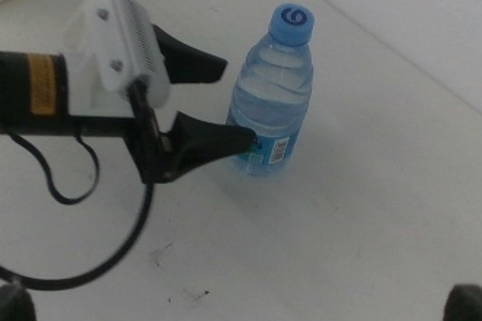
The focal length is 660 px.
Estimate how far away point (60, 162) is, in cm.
57.5
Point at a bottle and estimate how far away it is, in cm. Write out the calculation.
Pixel: (277, 73)
Endpoints: (237, 80), (309, 98)
Span in pixels = sqrt((309 - 237)^2 + (98 - 80)^2) = 74 px
True span ≈ 5.8 cm
Depth = focal length * true span / span in pixels = 660 * 5.8 / 74 = 51.7 cm
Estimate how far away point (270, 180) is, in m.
0.595
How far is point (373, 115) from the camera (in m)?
0.661
